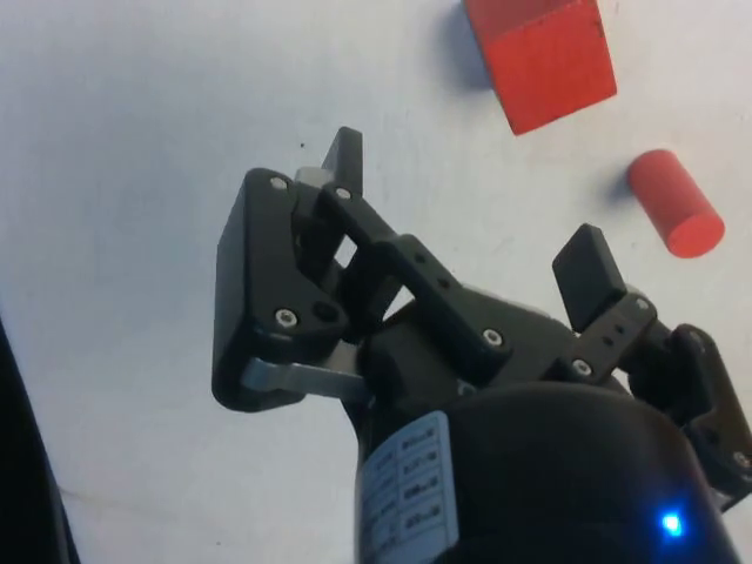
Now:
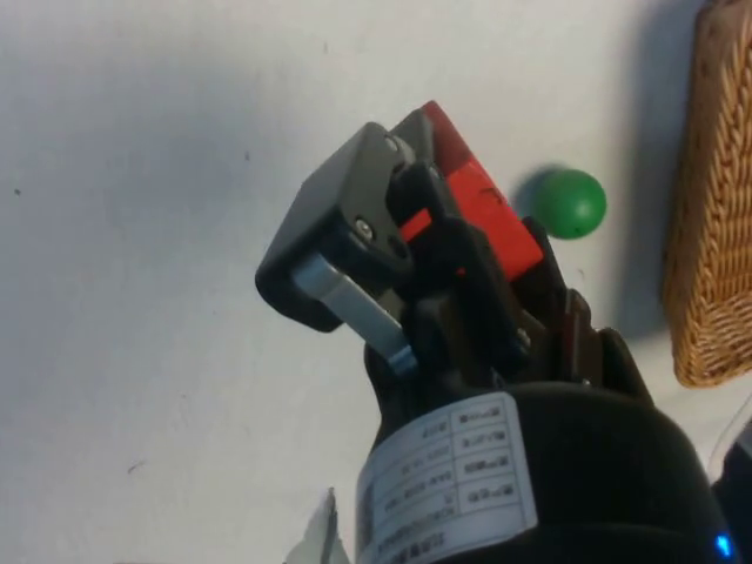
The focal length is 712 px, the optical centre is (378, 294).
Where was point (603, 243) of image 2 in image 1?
out of view
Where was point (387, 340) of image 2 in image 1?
moved
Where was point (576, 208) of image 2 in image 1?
out of view
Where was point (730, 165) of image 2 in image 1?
out of view
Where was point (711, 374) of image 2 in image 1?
out of view
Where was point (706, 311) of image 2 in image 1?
out of view
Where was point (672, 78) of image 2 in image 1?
out of view
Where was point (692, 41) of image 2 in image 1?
out of view
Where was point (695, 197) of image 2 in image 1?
out of view
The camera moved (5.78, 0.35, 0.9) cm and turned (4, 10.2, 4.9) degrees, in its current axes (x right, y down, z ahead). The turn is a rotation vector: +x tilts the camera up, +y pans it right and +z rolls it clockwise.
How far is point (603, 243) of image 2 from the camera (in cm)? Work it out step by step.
Same point in image 1: out of view, so can't triangulate
Estimated depth ≈ 49.3 cm
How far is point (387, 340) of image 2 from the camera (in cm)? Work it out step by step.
Same point in image 1: it moved, so can't triangulate
Estimated depth ≈ 14.6 cm
